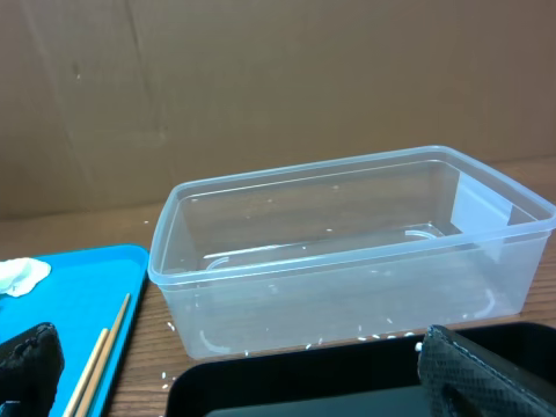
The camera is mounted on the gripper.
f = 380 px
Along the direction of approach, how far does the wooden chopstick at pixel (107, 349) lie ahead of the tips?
18.6 cm.
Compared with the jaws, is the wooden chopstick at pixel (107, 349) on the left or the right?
Left.
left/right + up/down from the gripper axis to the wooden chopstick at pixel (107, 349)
Left by 12.2 cm and down by 19.1 cm.
